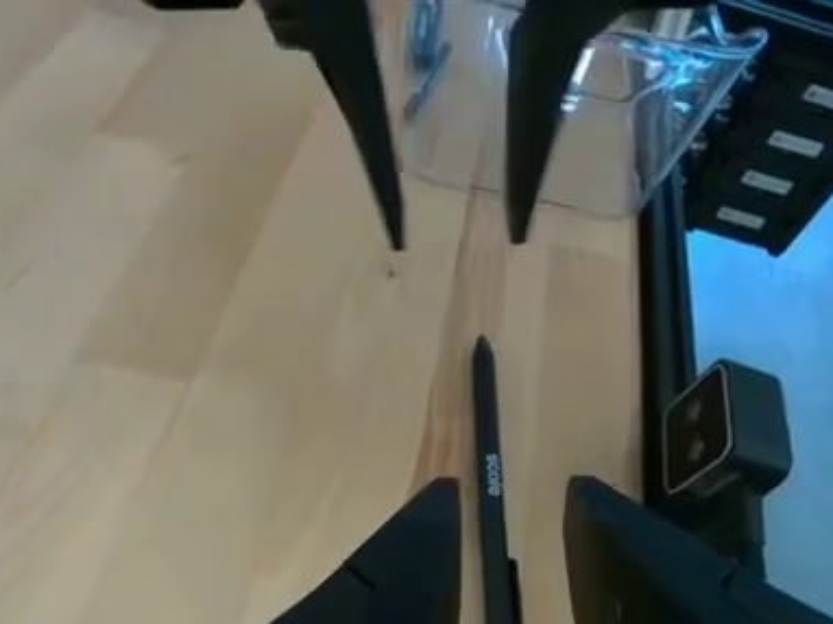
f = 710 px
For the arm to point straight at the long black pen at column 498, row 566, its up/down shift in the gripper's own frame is 9 cm down.
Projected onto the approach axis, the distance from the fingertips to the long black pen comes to 13 cm.
